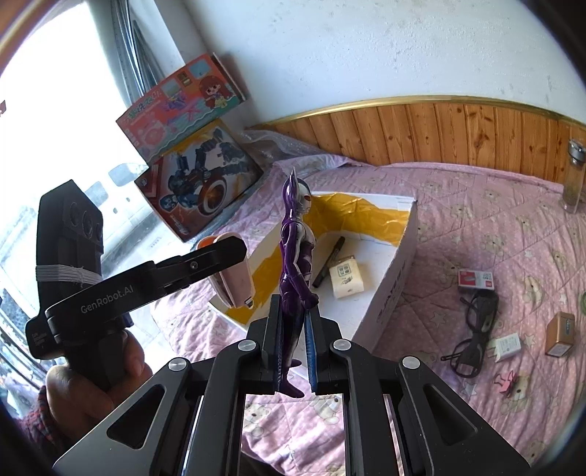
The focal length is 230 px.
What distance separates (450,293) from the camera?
29.8cm

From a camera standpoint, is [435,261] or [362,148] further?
[362,148]

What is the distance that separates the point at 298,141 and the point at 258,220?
1.181ft

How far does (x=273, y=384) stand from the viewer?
6.7cm

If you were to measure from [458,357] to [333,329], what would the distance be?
0.847 ft

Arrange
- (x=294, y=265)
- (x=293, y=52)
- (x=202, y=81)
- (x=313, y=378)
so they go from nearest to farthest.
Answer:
(x=313, y=378) < (x=294, y=265) < (x=293, y=52) < (x=202, y=81)

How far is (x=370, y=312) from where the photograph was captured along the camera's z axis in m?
0.222

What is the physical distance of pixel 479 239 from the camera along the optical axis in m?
0.337

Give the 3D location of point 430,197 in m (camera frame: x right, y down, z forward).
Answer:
(0.360, -0.116, 0.489)

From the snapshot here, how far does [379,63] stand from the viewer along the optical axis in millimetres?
456

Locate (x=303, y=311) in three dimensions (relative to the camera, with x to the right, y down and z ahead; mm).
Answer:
(7, 34, 107)

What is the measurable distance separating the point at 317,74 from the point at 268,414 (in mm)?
894

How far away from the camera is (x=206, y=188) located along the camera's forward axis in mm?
820

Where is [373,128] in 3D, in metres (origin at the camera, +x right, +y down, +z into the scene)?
(0.268, -0.370, 0.629)

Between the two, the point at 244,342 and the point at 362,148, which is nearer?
the point at 244,342

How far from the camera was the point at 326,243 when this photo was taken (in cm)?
50.6

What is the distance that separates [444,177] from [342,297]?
47.4cm

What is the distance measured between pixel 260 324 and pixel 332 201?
389mm

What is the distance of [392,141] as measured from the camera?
2.033ft

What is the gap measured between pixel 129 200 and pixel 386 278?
4.782m

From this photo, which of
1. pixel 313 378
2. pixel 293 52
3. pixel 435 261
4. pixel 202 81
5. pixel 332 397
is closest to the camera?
pixel 313 378

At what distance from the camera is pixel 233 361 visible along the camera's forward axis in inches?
2.73

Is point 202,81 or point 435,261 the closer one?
point 435,261
